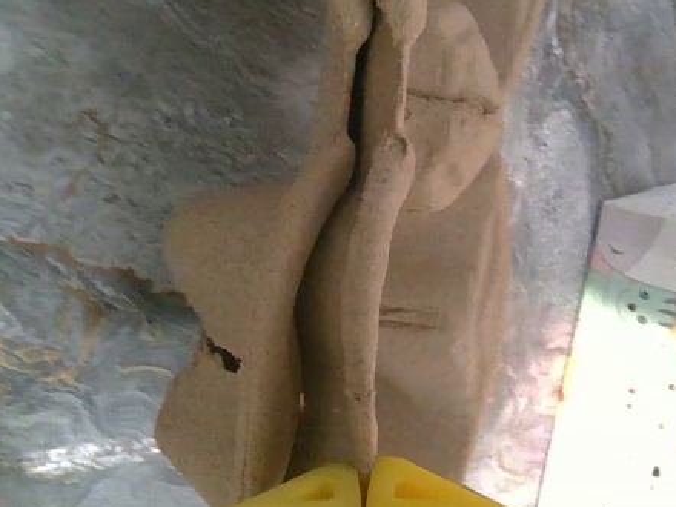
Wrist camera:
The camera is separated from the spot at x=16, y=466 by fifteen centimetres.
Seen from the camera, the spot at x=159, y=228 lies at a depth of fifteen centimetres.
The front-to-back separation from the spot at x=317, y=483 back to the spot at x=506, y=403 is twenty-two centimetres.
As the crow flies, the spot at x=45, y=135 to the spot at x=317, y=483 is ten centimetres.
The z-distance from the camera to the spot at x=74, y=169 is fourteen centimetres.
The actual distance between the spot at x=506, y=403 and the spot at x=74, y=169 is close to twenty-four centimetres.
The estimated distance from the spot at x=123, y=357 to the spot at x=159, y=228 is four centimetres.
